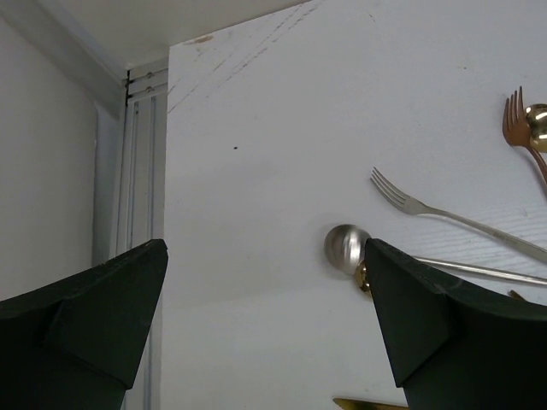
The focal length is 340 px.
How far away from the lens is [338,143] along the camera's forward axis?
1.232 feet

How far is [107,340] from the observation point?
99 mm

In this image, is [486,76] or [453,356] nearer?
[453,356]

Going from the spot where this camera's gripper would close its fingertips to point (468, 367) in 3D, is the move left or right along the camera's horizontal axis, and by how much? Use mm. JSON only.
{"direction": "right", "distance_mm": 47}

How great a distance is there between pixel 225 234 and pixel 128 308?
25.7 centimetres

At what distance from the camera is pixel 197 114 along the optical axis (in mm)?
446

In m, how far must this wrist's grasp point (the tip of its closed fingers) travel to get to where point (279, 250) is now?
0.200

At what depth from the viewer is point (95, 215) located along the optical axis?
50.7 centimetres

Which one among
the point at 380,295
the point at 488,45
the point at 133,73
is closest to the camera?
the point at 380,295

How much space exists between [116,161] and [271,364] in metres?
0.369

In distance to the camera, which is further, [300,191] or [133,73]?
[133,73]

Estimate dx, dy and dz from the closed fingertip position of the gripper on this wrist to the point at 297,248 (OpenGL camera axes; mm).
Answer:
(27, -24, -194)

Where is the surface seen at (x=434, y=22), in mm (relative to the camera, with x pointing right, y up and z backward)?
(192, 227, -401)

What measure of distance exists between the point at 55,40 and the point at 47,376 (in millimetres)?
581

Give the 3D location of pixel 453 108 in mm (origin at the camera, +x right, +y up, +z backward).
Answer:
(190, 108, -355)

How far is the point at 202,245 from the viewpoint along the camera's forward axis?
37.3 cm

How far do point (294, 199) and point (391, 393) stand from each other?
20.2 cm

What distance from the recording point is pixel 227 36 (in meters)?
0.484

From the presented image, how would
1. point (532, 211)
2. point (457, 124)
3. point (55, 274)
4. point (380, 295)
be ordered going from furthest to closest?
point (55, 274)
point (457, 124)
point (532, 211)
point (380, 295)

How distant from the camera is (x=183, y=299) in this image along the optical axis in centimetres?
35.5

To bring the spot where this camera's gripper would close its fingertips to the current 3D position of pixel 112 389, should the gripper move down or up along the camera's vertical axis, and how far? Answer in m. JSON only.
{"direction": "down", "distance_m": 0.039}

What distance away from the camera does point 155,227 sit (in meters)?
0.415

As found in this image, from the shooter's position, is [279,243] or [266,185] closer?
[279,243]

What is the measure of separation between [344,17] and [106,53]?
0.363 m

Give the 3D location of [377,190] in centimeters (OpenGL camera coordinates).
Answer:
(10.4, 1.9, -34.4)

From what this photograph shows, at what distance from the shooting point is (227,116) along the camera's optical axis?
0.430 m

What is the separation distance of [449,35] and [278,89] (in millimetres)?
212
